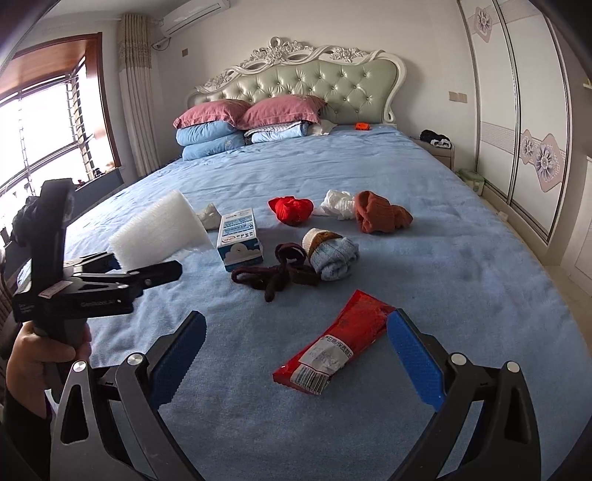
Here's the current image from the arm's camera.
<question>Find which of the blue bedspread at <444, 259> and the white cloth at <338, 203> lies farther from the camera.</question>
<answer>The white cloth</answer>
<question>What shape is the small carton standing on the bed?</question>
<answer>It is a rectangular box.</answer>
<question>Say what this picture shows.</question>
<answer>It shows a bed in a bright bedroom with several small items scattered on it and black gripper jaws in the foreground.</answer>
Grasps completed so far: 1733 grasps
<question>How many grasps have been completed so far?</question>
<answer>1733 grasps</answer>
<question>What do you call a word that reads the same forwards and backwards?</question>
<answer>A palindrome</answer>
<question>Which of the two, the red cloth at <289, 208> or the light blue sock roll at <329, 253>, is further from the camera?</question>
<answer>The red cloth</answer>
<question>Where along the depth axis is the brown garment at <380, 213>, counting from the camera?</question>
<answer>Around 28.9 centimetres</answer>
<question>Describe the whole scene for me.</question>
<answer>A bedroom is seen from the foot of a large bed with a blue cover and an ornate tufted headboard. Bundled cloths, a small carton, a red packet and a white block lie on the bed, with pillows stacked at the far end. A window is on the left, a wardrobe is on the right, and a hand holds a black gripper device at the left edge.</answer>
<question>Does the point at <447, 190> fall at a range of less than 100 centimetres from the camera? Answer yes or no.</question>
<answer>Yes</answer>
